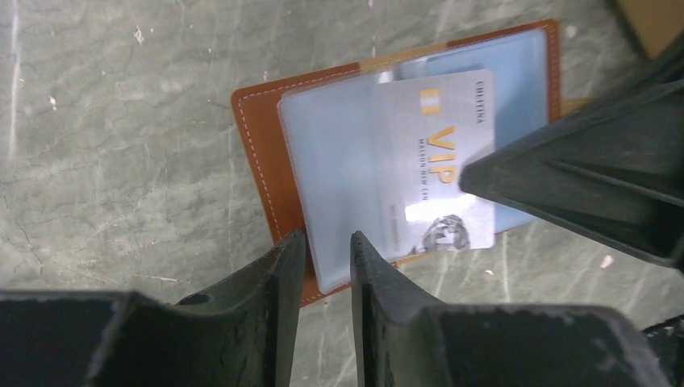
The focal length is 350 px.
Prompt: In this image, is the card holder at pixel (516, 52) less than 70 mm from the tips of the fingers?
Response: no

